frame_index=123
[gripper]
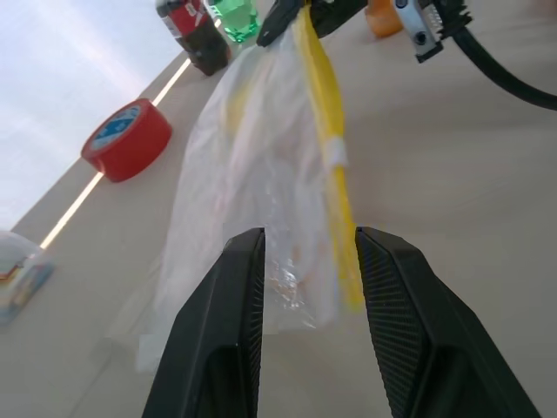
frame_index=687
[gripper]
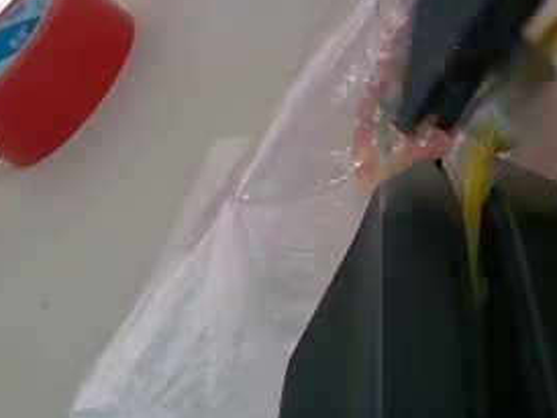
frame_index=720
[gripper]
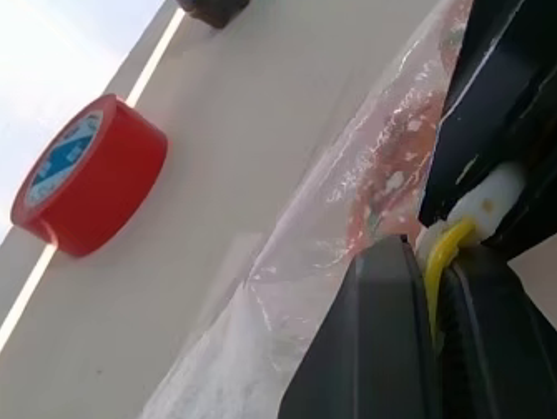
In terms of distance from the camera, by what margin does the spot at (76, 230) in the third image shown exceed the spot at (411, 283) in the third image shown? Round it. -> The depth gap between the spot at (411, 283) in the third image shown and the farther spot at (76, 230) in the third image shown is 39 cm.
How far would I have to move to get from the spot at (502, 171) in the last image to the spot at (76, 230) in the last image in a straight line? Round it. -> As the crow flies, the spot at (502, 171) in the last image to the spot at (76, 230) in the last image is 41 cm.
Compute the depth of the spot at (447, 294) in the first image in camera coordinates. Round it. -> The estimated depth of the spot at (447, 294) in the first image from the camera is 7 cm.
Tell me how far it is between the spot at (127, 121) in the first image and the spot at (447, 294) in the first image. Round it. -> The 3D distance between the spot at (127, 121) in the first image and the spot at (447, 294) in the first image comes to 46 cm.
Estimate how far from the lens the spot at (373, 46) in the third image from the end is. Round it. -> The camera sees the spot at (373, 46) in the third image from the end at a depth of 34 cm.
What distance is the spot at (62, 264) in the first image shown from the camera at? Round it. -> The spot at (62, 264) in the first image shown has a depth from the camera of 37 cm.
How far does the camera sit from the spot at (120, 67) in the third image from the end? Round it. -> The spot at (120, 67) in the third image from the end has a depth from the camera of 78 cm.
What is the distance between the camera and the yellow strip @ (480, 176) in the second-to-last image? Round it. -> The distance from the camera to the yellow strip @ (480, 176) in the second-to-last image comes out to 8 cm.
